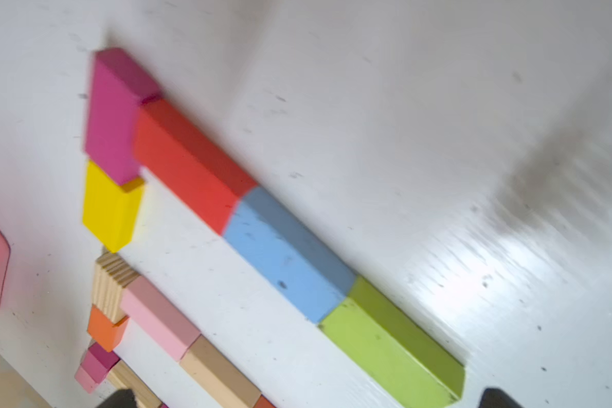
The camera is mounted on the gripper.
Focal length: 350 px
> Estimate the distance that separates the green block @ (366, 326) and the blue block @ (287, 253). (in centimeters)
4.3 cm
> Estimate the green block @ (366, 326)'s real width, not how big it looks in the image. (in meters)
0.031 m
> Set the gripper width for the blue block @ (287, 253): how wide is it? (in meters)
0.028 m
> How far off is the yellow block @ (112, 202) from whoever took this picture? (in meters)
0.191 m
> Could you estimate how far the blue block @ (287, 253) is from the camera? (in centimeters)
14.7 cm
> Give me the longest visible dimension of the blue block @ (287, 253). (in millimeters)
58 mm
